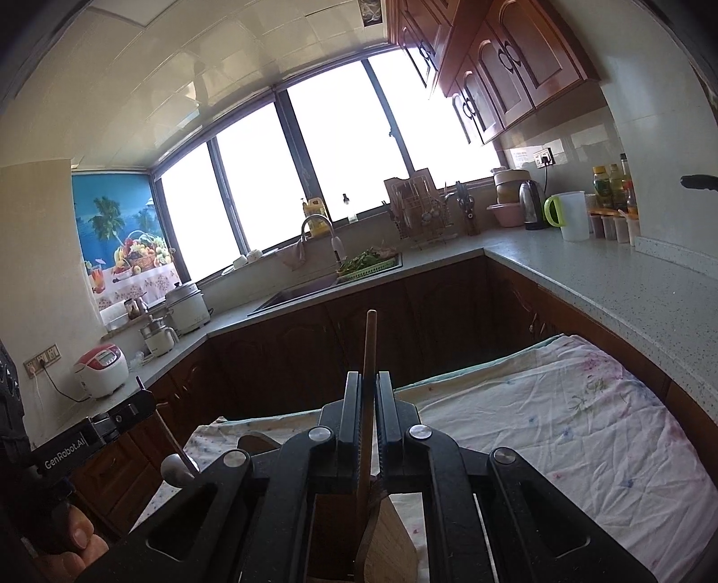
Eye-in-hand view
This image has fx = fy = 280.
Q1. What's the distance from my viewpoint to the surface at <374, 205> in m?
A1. 1.71

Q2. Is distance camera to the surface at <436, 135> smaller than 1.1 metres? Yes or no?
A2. no

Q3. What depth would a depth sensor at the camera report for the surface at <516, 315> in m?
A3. 0.84

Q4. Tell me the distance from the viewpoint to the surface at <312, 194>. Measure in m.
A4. 1.73

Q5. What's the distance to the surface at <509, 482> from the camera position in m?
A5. 0.06

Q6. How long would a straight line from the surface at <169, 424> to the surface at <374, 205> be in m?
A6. 1.69

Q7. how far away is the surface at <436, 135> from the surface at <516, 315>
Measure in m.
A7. 1.35

